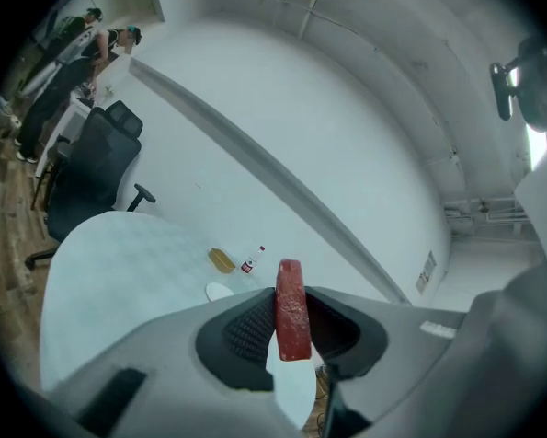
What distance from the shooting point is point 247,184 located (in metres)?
1.058

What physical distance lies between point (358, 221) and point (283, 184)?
701mm

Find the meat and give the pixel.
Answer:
(291, 310)

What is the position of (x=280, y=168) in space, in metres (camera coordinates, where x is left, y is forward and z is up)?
(-0.053, 1.018, 0.380)

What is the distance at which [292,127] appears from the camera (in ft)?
3.118

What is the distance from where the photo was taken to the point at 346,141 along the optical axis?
1.030 meters

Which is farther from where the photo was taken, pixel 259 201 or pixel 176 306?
pixel 259 201

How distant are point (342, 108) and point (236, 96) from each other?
3.154 feet

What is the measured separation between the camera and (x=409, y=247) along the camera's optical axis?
1182 mm

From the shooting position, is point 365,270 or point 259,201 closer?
point 259,201

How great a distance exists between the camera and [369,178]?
1.066 m

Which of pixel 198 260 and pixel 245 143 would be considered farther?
pixel 245 143

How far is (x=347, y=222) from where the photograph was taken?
3.348 feet

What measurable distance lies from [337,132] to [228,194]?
3.465 feet

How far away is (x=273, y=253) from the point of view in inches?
42.67

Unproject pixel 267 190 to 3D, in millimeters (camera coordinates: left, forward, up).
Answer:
(51, 1083, 222)

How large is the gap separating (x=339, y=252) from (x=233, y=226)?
969mm

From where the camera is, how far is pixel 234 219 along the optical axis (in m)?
1.039
